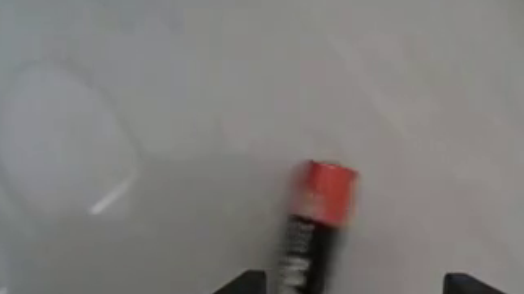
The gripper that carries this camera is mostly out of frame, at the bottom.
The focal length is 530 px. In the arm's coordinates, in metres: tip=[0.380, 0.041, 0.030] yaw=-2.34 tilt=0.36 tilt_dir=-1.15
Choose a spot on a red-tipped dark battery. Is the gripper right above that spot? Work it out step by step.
Red-tipped dark battery: at (323, 194)
Going straight down, the gripper lands at: (328, 268)
Gap right in the picture ≈ -0.002 m
Gap up in the picture ≈ 0.019 m
Picture right, in the arm's axes = (cos(yaw), sin(yaw)) = (cos(-2.34), sin(-2.34)) = (-0.696, -0.718)
Picture up, in the arm's axes = (-sin(yaw), cos(yaw)) = (0.718, -0.696)
Move = gap right · picture right + gap up · picture up = -0.002 · (-0.696, -0.718) + 0.019 · (0.718, -0.696) = (0.015, -0.012) m
Target = tip + move = (0.380, 0.041) + (0.015, -0.012) = (0.395, 0.029) m
Distance to move = √(0.015² + (-0.012)²) = 0.019 m
Lined up (within 0.02 m)? 0.019 < 0.02, so yes
